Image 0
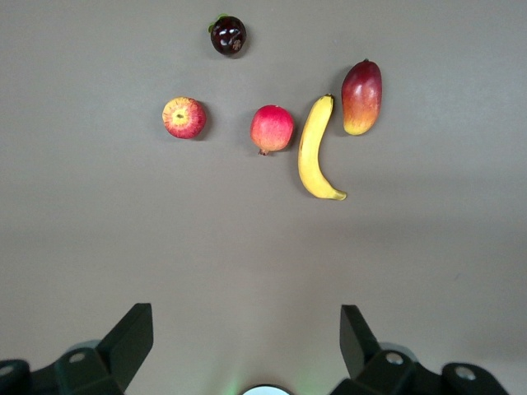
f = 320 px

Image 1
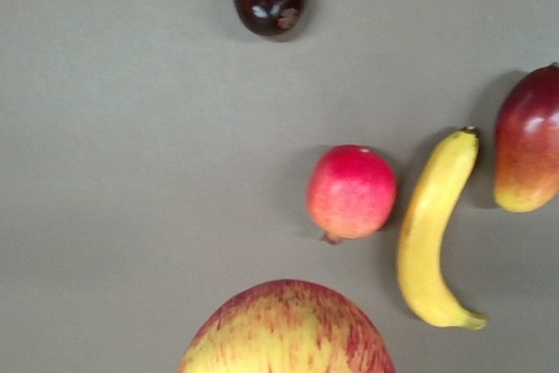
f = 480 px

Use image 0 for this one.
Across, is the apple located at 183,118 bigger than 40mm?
yes
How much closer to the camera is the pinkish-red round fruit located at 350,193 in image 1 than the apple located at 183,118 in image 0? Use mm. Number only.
159
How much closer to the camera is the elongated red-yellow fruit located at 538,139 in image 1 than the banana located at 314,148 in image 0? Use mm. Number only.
185
